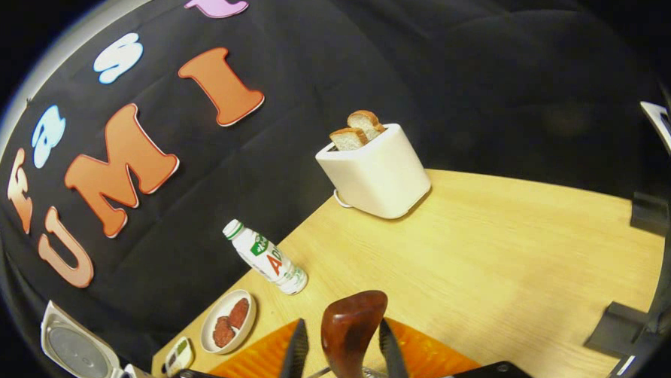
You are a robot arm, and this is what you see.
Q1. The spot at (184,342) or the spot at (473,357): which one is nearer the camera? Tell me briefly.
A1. Looks like the spot at (473,357).

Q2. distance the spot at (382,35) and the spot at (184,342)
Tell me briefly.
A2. It's about 129.9 cm.

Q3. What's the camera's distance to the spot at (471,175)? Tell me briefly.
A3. It's roughly 41.9 cm from the lens.

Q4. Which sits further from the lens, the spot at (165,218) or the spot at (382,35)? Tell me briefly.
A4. The spot at (382,35), I'd say.

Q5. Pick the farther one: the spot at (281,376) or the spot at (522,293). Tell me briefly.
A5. The spot at (522,293), by depth.

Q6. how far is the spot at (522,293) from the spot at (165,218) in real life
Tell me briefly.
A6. I'd say 83.6 cm.

